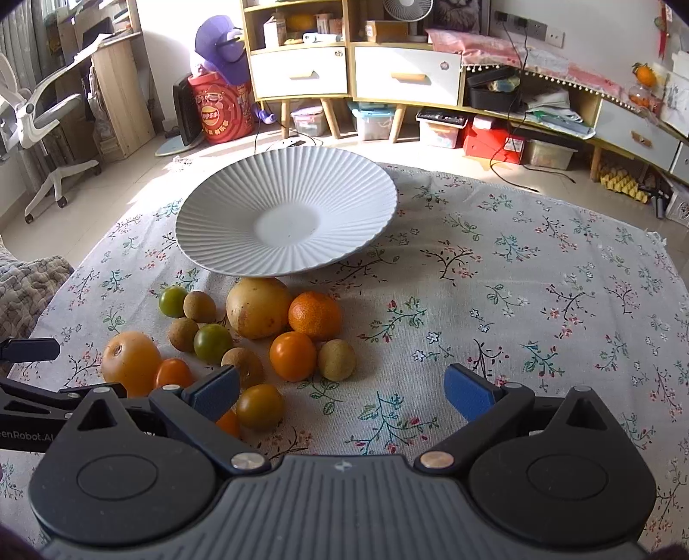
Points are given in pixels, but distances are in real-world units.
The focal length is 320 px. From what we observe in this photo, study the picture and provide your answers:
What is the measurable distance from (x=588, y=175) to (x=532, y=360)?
128.7 centimetres

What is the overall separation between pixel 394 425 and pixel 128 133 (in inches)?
74.50

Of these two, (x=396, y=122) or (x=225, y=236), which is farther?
(x=396, y=122)

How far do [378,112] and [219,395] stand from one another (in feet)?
3.876

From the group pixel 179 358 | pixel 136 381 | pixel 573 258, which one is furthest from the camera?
pixel 573 258

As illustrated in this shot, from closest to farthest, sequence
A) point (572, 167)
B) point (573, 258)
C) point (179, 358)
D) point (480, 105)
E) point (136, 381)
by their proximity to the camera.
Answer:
point (136, 381) → point (179, 358) → point (573, 258) → point (480, 105) → point (572, 167)

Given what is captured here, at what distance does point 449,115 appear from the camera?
96.6cm

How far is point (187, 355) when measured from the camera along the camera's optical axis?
0.715 ft

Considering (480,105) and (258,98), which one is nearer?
(480,105)

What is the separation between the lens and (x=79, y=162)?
4.250 feet

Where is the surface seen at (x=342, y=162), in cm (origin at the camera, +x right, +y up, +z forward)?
(0.1, 14.1, 32.7)

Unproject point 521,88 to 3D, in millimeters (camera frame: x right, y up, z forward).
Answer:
(626, 707, 816)

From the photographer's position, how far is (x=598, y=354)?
195 millimetres

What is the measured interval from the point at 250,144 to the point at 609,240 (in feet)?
4.119

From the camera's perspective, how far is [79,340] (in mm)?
226

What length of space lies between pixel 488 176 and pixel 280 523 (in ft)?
3.679

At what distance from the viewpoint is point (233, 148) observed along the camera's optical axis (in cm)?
117.6

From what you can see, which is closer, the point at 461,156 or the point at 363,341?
the point at 363,341

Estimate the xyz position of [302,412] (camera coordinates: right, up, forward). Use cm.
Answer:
(-2.4, -7.6, 19.2)

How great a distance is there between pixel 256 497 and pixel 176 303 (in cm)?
22.7

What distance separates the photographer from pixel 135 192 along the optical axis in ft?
3.466

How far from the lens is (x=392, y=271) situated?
0.851 feet

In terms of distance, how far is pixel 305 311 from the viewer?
20.8cm
